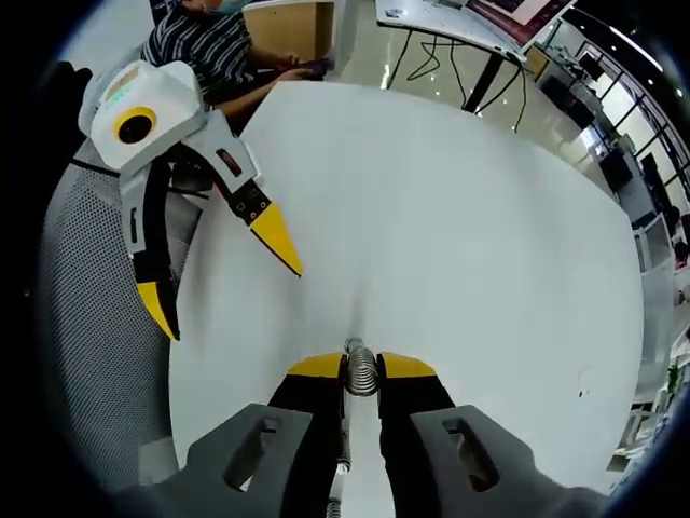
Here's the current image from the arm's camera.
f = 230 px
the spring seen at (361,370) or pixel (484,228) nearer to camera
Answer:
Going with the spring seen at (361,370).
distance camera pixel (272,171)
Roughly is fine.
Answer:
I'd estimate 24 cm.
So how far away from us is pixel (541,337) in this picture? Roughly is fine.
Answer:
It's about 20 cm away.
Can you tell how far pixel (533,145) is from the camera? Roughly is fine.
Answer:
Roughly 32 cm from the viewpoint.
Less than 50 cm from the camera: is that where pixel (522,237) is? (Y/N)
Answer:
Y
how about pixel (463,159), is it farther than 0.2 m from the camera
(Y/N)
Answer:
Y
